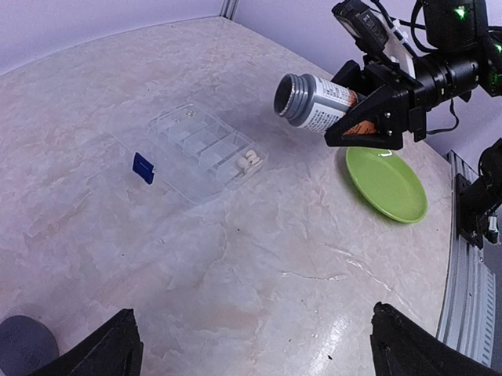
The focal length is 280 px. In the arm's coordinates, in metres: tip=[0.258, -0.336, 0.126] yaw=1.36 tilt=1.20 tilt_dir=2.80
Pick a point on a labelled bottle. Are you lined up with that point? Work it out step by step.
Labelled bottle: pixel (311, 102)
Spot straight below the gripper: (209, 357)
Gap right in the image ≈ 0.056 m
Gap up in the image ≈ 0.183 m
Image right, in the arm's axes = (cos(yaw), sin(yaw)) = (cos(1.36), sin(1.36)) = (0.209, 0.978)
Image up, in the arm's axes = (-sin(yaw), cos(yaw)) = (-0.978, 0.209)
Move = gap right * image right + gap up * image up = 0.056 * (0.209, 0.978) + 0.183 * (-0.978, 0.209) = (-0.167, 0.093) m
New position = tip + move = (0.258, -0.336) + (-0.167, 0.093) = (0.091, -0.243) m
Length of the move = sqrt((-0.167)^2 + 0.093^2) = 0.191 m
Lined up (within 0.02 m)? 0.191 >= 0.02, so no
